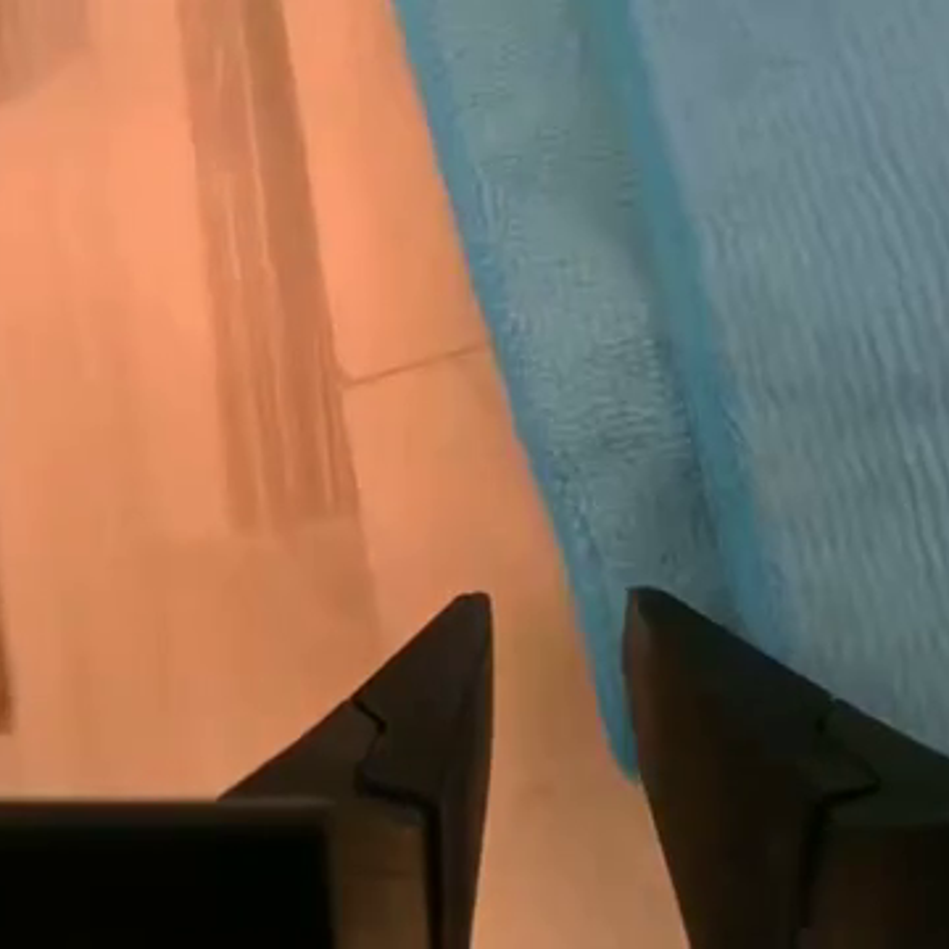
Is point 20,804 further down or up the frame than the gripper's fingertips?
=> down
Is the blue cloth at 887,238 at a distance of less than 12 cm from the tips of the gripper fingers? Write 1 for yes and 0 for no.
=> 1
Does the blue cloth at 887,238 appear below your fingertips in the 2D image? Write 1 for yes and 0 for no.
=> 0
